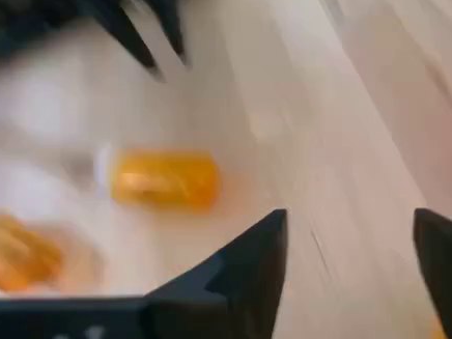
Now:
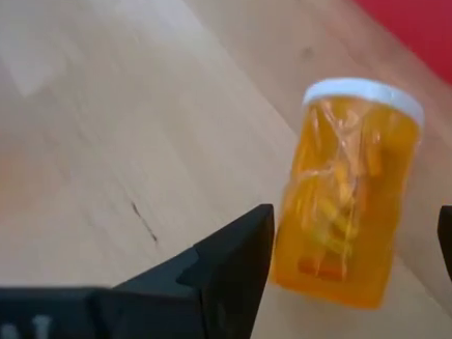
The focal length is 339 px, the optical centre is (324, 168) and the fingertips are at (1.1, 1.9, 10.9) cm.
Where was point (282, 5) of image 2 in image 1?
[444, 115]
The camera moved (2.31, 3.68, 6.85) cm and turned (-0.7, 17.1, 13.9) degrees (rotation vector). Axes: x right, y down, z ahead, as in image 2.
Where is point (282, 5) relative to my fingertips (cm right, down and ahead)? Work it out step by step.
Match in image 1: (444, 115)
Lens distortion: small
Corrected for the turn = (444, 115) rotated by (0.7, -17.1, -13.9) degrees = (324, 100)
Disparity in y = 100 - 5 = 95 px
Pixels from centre = 100 - 168 = -68 px
Depth = (focal length * move down - pixels from centre * move ahead) / disparity = (339 * 3.68 - (-68) * 6.85) / 95 = (1247.52 - (-465.8)) / 95 = 1713.32 / 95 = 18.0 cm
Right of the camera = (x - centre x) * depth / focal length = (282 - 324) * 18.0 / 339 = -2.2 cm
Down from the camera = (y - centre y) * depth / focal length = (5 - 168) * 18.0 / 339 = -8.7 cm
Offset = (right, down, depth) - fingertips = (-2.2, -8.7, 18.0) - (1.1, 1.9, 10.9) = (-3.3, -10.6, 7.1) cm
Between the fingers? no
